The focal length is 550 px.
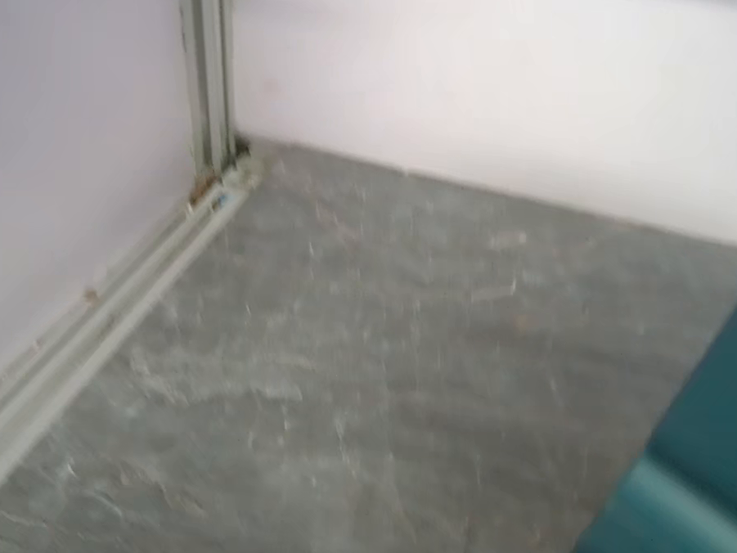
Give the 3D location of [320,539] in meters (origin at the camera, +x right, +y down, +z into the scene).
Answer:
(-0.022, 0.107, 0.236)

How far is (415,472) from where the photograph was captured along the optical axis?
268 millimetres

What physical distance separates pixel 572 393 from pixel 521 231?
15.5 centimetres

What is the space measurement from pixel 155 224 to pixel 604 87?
0.380 m

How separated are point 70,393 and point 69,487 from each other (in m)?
0.054

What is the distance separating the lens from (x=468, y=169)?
509 mm

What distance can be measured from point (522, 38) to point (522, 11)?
18mm

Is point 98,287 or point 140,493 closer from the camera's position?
point 140,493

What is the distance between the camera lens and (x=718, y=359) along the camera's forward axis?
0.074 meters

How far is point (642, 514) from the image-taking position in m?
0.095

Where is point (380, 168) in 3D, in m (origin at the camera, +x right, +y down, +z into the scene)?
(0.009, -0.088, 0.490)

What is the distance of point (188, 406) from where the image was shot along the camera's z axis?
0.915 feet

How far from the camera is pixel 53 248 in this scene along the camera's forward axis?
35.6 cm

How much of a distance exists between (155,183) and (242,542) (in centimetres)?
32.2

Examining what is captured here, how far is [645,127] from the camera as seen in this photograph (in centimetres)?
45.7

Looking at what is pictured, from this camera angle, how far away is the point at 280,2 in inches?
18.56

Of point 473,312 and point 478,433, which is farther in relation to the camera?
point 473,312

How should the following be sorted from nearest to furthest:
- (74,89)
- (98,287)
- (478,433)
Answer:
(478,433)
(74,89)
(98,287)

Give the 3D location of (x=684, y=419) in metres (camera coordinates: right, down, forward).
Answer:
(0.044, 0.019, 0.082)

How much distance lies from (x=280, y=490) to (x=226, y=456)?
3.2 cm

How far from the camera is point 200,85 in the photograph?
0.492 m

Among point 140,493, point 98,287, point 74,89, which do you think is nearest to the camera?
point 140,493

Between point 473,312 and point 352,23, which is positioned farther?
point 352,23
